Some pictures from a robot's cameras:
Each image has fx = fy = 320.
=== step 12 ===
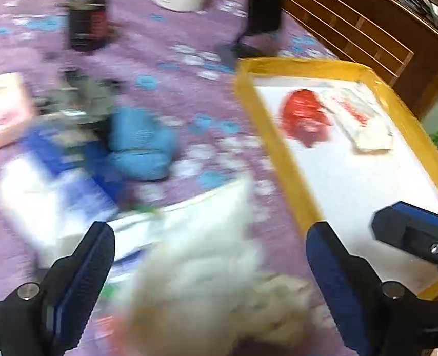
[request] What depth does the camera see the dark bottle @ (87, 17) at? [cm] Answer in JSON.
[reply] {"answer_cm": 30.3}
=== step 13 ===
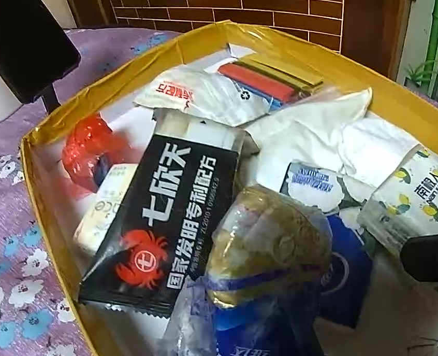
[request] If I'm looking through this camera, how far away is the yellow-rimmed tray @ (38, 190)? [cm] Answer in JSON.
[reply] {"answer_cm": 20.1}
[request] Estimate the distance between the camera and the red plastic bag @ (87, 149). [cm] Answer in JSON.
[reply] {"answer_cm": 21.7}
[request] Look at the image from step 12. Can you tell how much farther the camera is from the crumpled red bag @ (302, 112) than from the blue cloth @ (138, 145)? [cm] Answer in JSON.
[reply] {"answer_cm": 8.9}
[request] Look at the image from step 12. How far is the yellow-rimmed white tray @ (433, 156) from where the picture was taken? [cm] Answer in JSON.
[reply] {"answer_cm": 35.2}
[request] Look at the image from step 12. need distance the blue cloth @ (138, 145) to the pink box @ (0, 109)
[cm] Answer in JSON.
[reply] {"answer_cm": 13.8}
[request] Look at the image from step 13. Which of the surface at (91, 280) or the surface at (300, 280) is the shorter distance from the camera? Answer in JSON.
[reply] {"answer": "surface at (300, 280)"}
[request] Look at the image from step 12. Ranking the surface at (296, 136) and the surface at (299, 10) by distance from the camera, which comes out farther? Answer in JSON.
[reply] {"answer": "surface at (299, 10)"}
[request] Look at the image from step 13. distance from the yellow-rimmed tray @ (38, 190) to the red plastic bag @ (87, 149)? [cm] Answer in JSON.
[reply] {"answer_cm": 4.6}
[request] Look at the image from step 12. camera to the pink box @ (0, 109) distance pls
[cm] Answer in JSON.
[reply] {"answer_cm": 22.9}
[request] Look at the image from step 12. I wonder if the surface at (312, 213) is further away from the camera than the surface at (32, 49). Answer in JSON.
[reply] {"answer": false}
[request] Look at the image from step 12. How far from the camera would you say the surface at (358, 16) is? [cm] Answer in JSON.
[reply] {"answer_cm": 88.5}
